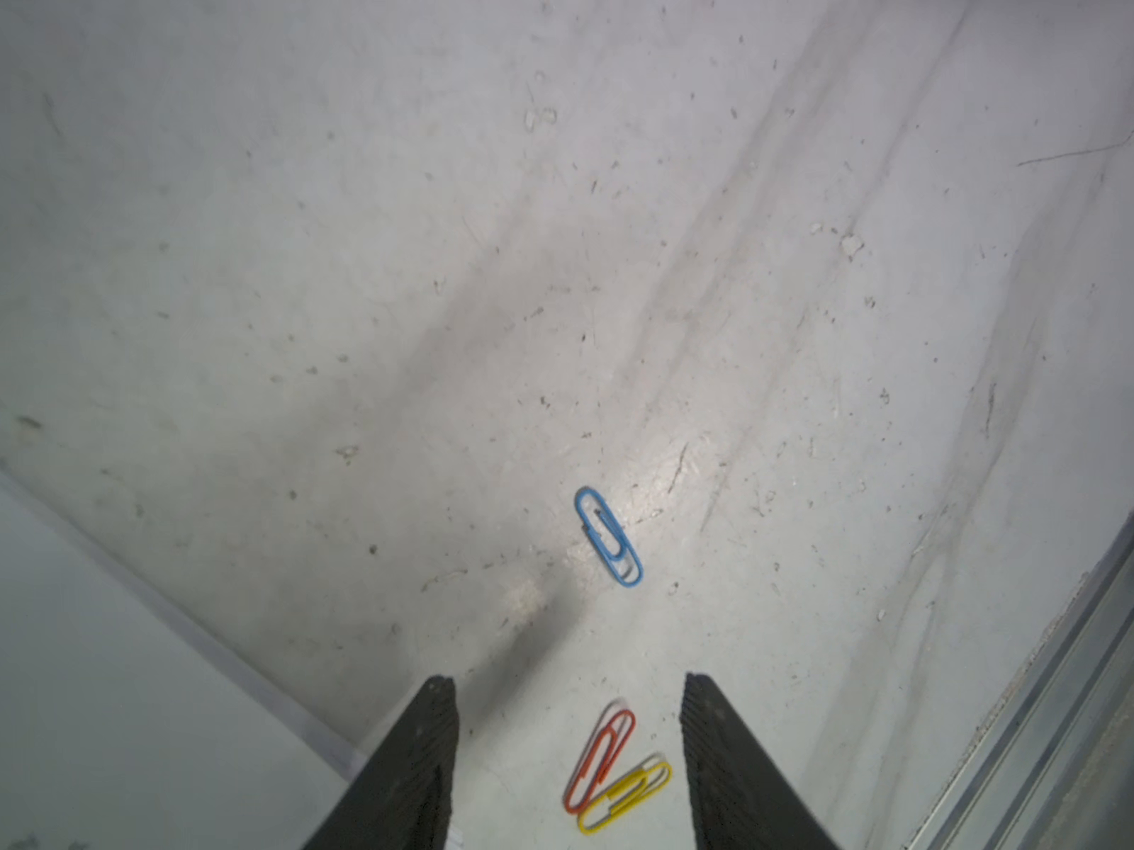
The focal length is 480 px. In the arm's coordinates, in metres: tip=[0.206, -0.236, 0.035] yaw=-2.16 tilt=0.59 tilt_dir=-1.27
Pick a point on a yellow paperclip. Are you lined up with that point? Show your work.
Yellow paperclip: pixel (643, 780)
Going straight down, the gripper lands at: (523, 648)
Offset right in the image ≈ 0.034 m
Offset up in the image ≈ -0.041 m
Image right, in the arm's axes = (cos(yaw), sin(yaw)) = (cos(-2.16), sin(-2.16)) = (-0.556, -0.831)
Image up, in the arm's axes = (-sin(yaw), cos(yaw)) = (0.831, -0.556)
Move = offset right × image right + offset up × image up = 0.034 × (-0.556, -0.831) + (-0.041) × (0.831, -0.556) = (-0.053, -0.005) m
New position = tip + move = (0.206, -0.236) + (-0.053, -0.005) = (0.153, -0.241) m
Distance to move = √((-0.053)² + (-0.005)²) = 0.053 m
Lined up (within 0.02 m)? 0.053 ≥ 0.02, so no
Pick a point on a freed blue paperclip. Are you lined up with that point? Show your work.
Freed blue paperclip: pixel (629, 576)
Going straight down, the gripper lands at: (523, 648)
Offset right in the image ≈ 0.029 m
Offset up in the image ≈ 0.012 m
Image right, in the arm's axes = (cos(yaw), sin(yaw)) = (cos(-2.16), sin(-2.16)) = (-0.556, -0.831)
Image up, in the arm's axes = (-sin(yaw), cos(yaw)) = (0.831, -0.556)
Move = offset right × image right + offset up × image up = 0.029 × (-0.556, -0.831) + 0.012 × (0.831, -0.556) = (-0.006, -0.031) m
New position = tip + move = (0.206, -0.236) + (-0.006, -0.031) = (0.200, -0.267) m
Distance to move = √((-0.006)² + (-0.031)²) = 0.032 m
Lined up (within 0.02 m)? 0.032 ≥ 0.02, so no
